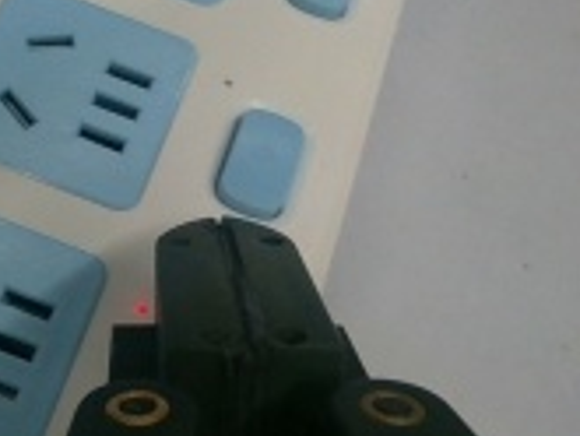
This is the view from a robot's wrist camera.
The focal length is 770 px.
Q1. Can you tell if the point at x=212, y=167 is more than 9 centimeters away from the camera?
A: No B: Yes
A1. B

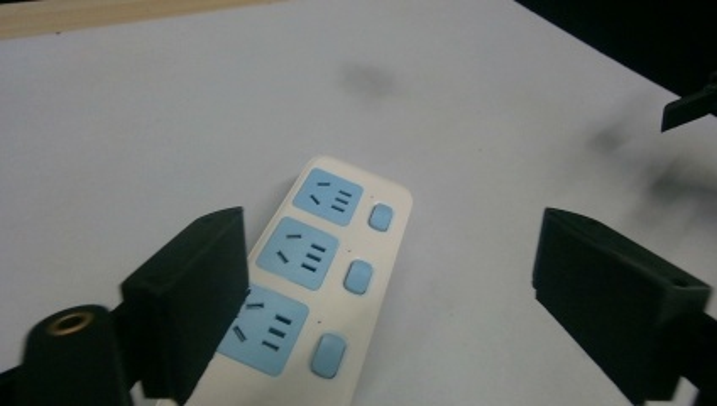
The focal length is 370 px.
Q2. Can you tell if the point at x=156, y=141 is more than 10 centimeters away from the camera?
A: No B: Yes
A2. B

